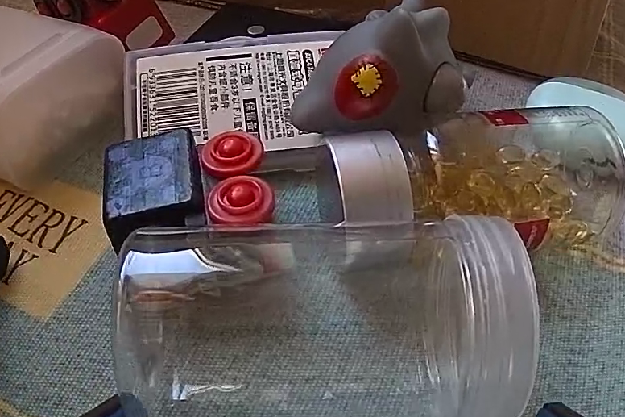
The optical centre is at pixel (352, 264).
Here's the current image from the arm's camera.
What would the coordinates of the grey rubber creature be in the camera's reference frame (x right, y down, z forward), in cm?
=> (1.5, -5.5, 16.7)
